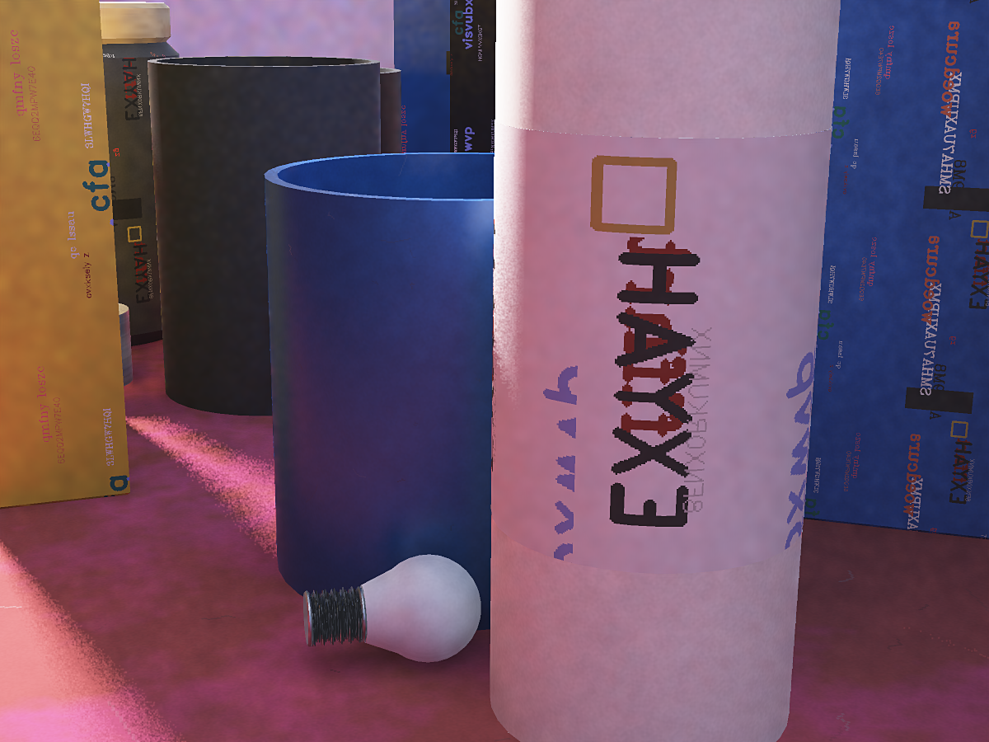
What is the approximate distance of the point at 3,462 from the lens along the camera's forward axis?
0.374 metres

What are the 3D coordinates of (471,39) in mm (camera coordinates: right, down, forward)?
(-9, -136, 566)

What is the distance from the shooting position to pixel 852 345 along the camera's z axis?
0.360 m

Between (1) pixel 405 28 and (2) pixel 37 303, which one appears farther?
(1) pixel 405 28

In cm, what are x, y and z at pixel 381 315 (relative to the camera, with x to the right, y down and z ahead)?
(-2.4, -1.2, 29.2)

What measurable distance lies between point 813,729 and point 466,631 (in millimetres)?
72

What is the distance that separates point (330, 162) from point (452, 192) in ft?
0.118

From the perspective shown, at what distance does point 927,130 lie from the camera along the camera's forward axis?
34.2 cm

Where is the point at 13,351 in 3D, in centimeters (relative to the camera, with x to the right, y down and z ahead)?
(-12.8, -0.5, 36.8)

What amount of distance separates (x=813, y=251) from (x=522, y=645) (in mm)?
89

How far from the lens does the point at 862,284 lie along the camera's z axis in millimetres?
355

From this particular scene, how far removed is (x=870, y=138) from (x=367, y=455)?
0.151 m

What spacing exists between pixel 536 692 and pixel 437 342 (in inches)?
3.03

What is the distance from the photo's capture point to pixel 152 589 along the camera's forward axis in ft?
1.076

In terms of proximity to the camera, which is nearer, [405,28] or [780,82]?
[780,82]

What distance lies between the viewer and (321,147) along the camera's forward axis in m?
0.447

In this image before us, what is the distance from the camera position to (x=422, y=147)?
686 millimetres

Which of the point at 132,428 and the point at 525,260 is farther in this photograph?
the point at 132,428

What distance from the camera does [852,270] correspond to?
0.355 m

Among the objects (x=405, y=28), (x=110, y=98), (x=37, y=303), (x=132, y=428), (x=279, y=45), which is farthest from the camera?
(x=279, y=45)

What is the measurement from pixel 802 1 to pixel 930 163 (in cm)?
13.6

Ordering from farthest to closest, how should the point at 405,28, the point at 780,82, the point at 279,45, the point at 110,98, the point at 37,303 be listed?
1. the point at 279,45
2. the point at 405,28
3. the point at 110,98
4. the point at 37,303
5. the point at 780,82

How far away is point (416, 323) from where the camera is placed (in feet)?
0.952
